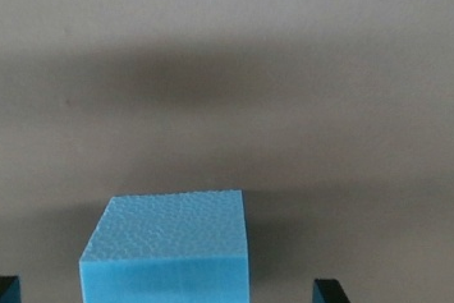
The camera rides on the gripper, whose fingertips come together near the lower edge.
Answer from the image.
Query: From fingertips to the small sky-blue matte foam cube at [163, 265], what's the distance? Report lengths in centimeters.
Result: 1.4
